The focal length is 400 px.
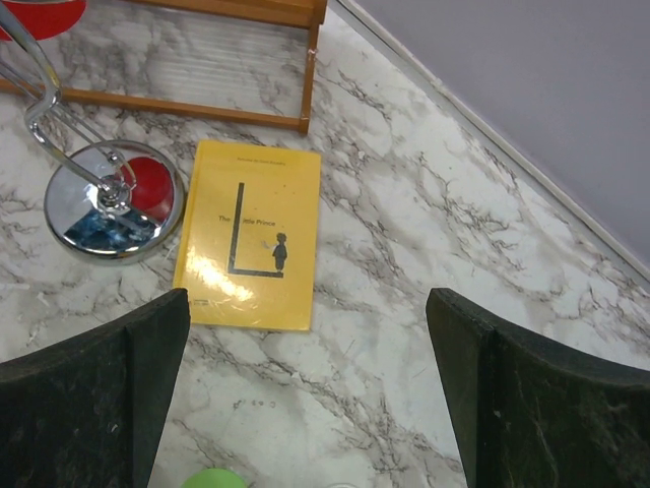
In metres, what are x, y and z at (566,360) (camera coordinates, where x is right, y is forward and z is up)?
(0.048, 0.079, -0.023)

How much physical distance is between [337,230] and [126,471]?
39.3cm

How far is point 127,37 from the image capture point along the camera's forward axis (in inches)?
20.46

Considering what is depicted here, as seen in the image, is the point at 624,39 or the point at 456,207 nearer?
the point at 624,39

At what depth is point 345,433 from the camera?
412 millimetres

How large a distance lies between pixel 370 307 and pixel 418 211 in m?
0.139

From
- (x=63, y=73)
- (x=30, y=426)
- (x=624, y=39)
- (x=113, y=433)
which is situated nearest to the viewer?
(x=30, y=426)

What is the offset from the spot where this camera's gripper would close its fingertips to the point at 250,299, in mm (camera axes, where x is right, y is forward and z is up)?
(-75, 277, -39)

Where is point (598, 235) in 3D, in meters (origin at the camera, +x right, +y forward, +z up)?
(0.366, 0.533, 0.014)

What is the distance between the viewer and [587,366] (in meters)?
0.074

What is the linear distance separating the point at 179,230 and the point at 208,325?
4.44 inches

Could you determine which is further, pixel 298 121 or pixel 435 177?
pixel 435 177

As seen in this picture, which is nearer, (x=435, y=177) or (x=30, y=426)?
(x=30, y=426)

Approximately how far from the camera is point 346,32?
57.9 centimetres

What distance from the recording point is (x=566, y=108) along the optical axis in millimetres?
478

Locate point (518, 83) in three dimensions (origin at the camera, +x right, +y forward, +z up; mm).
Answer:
(243, 502, 205)

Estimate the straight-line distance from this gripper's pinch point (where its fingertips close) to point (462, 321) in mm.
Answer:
58

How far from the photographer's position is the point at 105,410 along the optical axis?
0.090 meters

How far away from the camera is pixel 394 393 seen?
16.97 inches

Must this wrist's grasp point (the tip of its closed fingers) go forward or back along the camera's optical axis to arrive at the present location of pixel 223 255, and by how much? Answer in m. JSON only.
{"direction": "forward", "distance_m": 0.286}

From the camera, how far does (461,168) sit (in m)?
0.534

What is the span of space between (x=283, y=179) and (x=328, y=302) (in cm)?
15.3

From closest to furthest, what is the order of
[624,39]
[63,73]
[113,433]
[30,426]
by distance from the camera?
[30,426] < [113,433] < [624,39] < [63,73]

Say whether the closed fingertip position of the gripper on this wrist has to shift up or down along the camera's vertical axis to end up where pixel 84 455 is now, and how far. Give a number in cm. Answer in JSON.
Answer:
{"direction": "down", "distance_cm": 2.5}

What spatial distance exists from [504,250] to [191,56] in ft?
1.570

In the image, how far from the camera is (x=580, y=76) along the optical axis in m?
0.443

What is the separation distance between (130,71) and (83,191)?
180 mm
